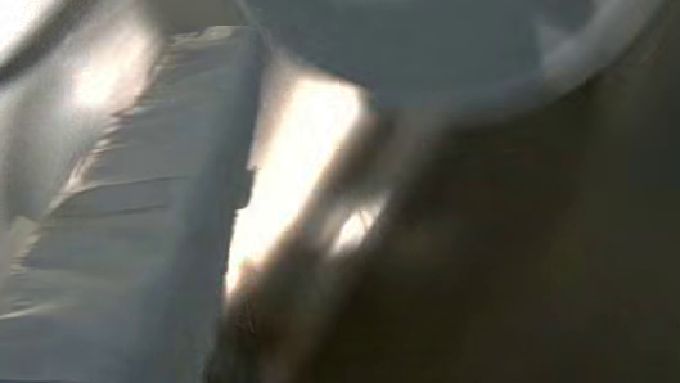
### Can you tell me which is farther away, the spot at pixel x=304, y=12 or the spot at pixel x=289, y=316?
the spot at pixel x=289, y=316

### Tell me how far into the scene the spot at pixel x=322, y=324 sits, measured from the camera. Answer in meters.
approx. 0.260 meters

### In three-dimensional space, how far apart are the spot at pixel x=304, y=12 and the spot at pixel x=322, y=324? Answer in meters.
approx. 0.098 meters

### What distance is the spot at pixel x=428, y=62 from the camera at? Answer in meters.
approx. 0.232 meters

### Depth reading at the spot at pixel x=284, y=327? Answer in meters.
approx. 0.261 meters

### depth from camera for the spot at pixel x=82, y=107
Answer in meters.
approx. 0.236 meters

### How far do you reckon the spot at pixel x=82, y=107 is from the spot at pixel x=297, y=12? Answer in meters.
approx. 0.068 meters

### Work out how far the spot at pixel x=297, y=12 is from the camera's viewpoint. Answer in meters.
approx. 0.216 meters

